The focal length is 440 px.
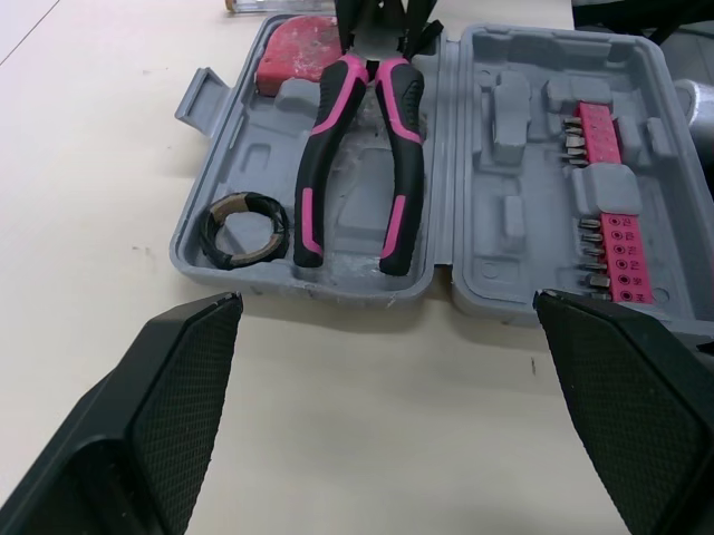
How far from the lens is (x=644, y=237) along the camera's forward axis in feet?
0.692

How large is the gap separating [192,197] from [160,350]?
16.0cm

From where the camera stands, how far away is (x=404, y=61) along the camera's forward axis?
0.669ft

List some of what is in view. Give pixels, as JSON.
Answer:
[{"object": "small dark tape ring", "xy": [244, 229]}]

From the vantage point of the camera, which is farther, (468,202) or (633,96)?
(633,96)

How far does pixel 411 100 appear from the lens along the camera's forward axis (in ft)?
0.643

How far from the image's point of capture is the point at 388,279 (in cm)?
20.2

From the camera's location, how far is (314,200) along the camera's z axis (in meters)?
0.184

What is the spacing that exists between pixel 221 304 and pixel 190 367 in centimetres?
2.0

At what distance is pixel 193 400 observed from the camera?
0.237 ft

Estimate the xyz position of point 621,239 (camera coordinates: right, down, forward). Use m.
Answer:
(0.122, -0.013, 0.195)

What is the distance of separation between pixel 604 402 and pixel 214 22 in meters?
0.364

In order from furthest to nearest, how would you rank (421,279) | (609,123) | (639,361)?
(609,123)
(421,279)
(639,361)

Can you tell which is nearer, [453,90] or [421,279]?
[421,279]

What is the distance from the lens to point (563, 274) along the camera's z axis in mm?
201

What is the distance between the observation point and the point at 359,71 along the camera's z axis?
0.204 m

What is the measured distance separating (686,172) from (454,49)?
5.65 inches

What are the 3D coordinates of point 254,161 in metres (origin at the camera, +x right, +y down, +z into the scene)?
(-0.055, -0.060, 0.242)
